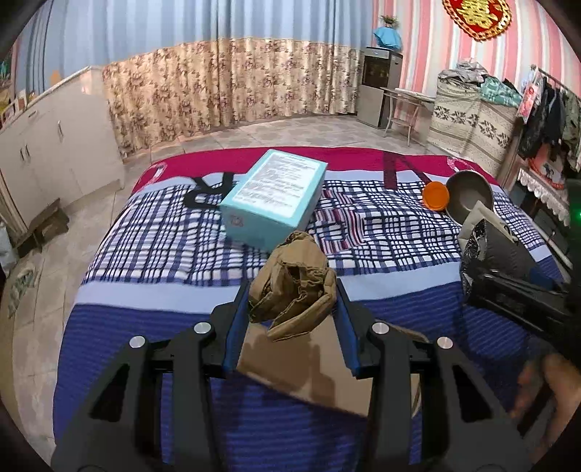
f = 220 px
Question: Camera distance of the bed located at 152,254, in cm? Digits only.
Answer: 19.2

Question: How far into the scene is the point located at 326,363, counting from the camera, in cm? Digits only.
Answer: 13.8

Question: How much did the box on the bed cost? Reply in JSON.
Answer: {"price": null, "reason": "can't tell from the photo"}

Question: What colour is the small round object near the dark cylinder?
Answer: Orange.

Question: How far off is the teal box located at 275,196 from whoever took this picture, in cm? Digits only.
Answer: 19.5

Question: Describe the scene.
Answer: A robot gripper holds a crumpled piece of brown material above a surface covered in patterned fabric, where a box and several other items lie. Behind it is a room with a tiled floor, curtains and hanging clothes. Part of a second dark device and a hand are visible at the right.

